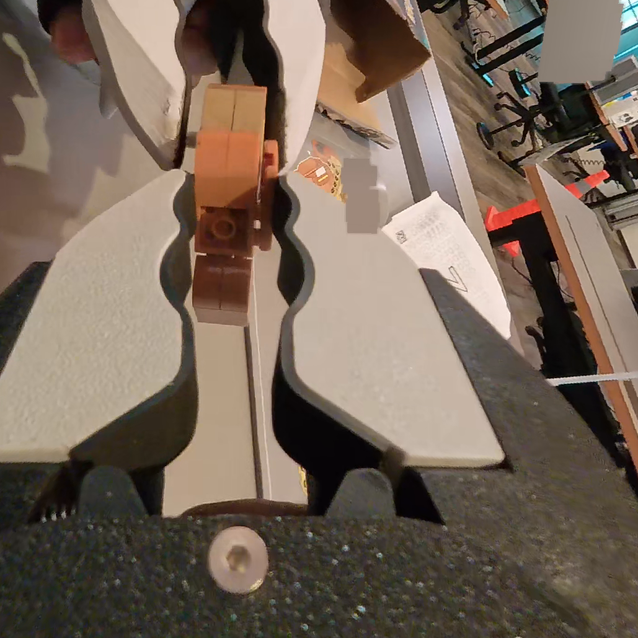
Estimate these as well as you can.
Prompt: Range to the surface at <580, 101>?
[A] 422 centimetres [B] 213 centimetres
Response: A

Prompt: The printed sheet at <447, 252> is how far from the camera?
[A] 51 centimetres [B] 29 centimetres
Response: A

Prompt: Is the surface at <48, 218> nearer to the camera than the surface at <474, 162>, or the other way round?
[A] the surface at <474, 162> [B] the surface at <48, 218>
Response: B

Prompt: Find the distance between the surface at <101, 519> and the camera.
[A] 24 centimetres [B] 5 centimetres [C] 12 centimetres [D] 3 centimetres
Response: B

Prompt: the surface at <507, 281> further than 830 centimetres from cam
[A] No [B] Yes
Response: A

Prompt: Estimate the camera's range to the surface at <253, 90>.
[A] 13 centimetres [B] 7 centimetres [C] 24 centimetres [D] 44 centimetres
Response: A

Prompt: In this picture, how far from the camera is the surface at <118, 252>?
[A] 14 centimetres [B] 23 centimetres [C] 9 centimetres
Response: C

